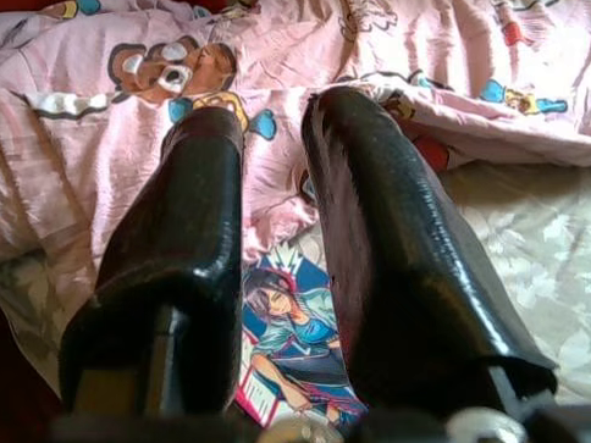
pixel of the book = <291, 341>
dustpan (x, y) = not visible
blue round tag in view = no
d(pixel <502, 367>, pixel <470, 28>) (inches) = 35.1
